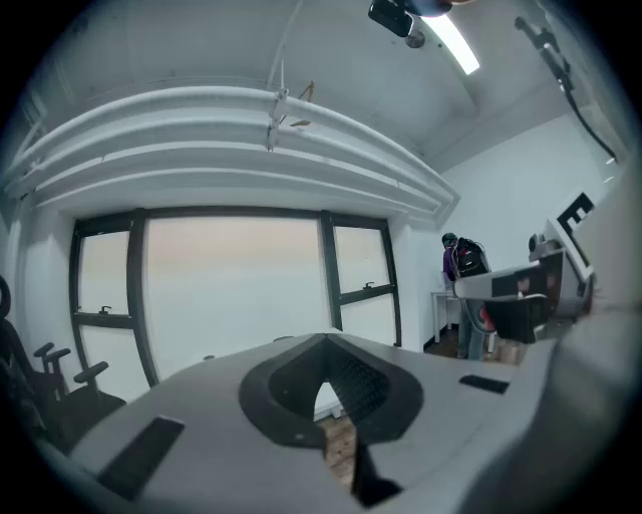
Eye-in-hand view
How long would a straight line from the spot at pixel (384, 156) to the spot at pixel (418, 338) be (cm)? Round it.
roughly 217 cm
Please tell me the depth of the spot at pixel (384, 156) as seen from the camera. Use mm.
Approximately 1389 mm.
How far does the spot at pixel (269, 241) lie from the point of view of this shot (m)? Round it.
I'd estimate 1.29 m.
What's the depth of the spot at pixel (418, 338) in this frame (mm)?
1553 mm or so.
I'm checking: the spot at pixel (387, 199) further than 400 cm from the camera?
No.
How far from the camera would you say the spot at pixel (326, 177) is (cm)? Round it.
Approximately 124 cm.
